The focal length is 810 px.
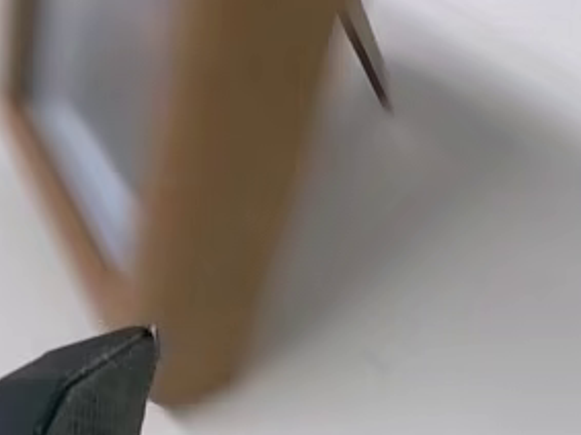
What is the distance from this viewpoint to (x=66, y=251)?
8.04 inches

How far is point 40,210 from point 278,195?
0.101 metres

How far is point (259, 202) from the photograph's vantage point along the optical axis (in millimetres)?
147

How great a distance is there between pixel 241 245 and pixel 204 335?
2.2 cm

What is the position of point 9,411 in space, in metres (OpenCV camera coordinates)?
(-0.025, 0.018, 0.074)

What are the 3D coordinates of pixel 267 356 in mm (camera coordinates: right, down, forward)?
(-5, 30, 177)

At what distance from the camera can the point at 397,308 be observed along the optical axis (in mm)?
183

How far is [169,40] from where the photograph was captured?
13.8cm

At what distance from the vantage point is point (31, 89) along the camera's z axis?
24.4 cm

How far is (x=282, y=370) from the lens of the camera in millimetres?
173

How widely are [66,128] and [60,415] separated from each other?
0.154 m

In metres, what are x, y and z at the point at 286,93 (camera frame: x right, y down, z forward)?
(0.000, -0.021, 0.138)

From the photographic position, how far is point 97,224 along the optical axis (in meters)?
0.191

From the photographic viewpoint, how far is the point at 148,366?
10.1 cm

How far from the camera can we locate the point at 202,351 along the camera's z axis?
0.162 metres
